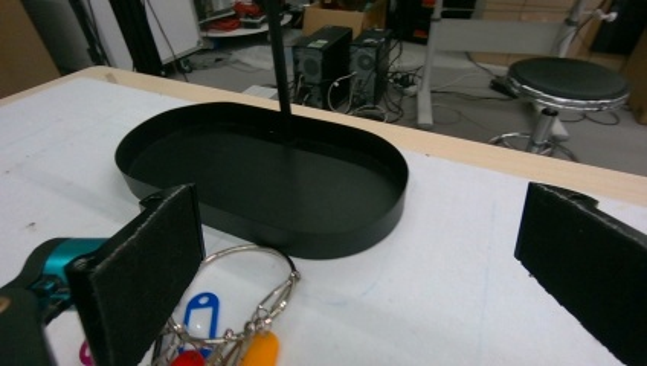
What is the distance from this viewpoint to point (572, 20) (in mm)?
1490

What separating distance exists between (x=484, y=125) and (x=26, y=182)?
1.79 metres

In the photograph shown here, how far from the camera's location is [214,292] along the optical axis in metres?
0.24

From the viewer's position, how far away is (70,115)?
45.9 cm

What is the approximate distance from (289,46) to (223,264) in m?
2.85

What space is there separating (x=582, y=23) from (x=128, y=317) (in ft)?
6.86

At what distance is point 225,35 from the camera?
105.38 inches

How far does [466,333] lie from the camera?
20.9 centimetres

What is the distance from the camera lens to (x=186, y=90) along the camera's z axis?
55.2 cm

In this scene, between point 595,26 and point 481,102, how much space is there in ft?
2.86

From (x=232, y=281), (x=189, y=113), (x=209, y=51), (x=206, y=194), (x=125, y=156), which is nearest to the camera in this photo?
(x=232, y=281)

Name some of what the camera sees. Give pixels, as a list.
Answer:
- ring [255, 293]
- tray [366, 221]

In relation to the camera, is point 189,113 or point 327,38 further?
point 327,38

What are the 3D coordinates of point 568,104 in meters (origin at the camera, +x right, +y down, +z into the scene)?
(0.670, -0.213, 0.899)

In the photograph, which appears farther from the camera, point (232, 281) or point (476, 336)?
point (232, 281)

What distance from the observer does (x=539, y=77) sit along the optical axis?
38.68 inches

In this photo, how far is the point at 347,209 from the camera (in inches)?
11.67

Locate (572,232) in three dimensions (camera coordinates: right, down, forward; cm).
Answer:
(5.7, 1.1, 7.5)
